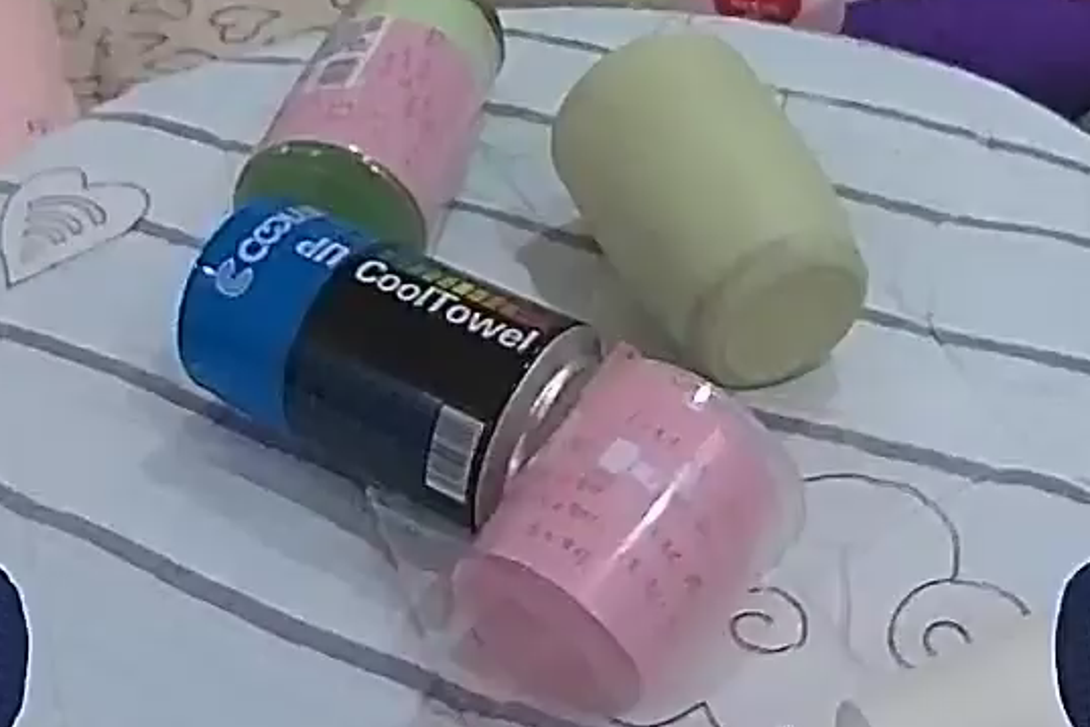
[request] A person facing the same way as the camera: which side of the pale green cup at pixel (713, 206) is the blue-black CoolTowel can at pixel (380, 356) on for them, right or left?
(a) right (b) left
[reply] b
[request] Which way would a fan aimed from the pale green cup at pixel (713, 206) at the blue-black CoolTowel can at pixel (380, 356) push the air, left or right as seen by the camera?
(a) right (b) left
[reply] b
